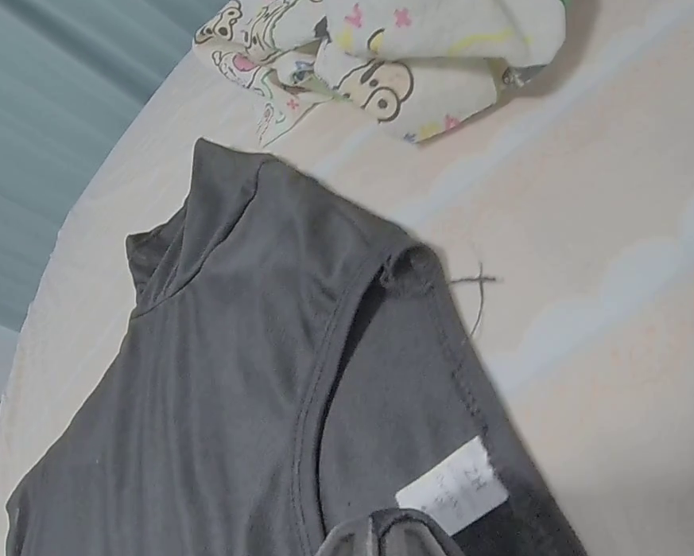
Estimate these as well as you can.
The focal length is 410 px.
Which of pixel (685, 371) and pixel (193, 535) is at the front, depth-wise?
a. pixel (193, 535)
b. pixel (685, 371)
b. pixel (685, 371)
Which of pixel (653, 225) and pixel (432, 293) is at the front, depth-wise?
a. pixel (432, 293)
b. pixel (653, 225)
b. pixel (653, 225)
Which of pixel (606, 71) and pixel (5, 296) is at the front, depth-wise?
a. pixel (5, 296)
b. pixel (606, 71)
b. pixel (606, 71)
